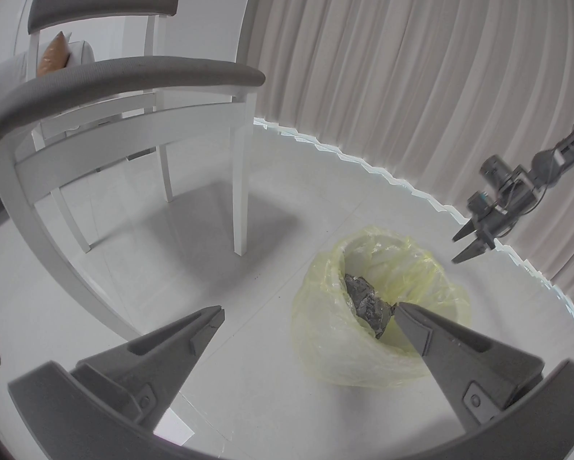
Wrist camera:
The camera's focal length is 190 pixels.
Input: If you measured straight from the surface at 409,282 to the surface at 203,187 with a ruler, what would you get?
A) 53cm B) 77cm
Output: B
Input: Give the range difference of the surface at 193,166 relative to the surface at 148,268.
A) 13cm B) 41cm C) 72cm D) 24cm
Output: B
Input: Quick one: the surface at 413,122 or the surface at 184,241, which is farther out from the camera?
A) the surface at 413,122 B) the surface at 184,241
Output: A
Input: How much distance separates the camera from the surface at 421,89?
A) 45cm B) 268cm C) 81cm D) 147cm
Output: C
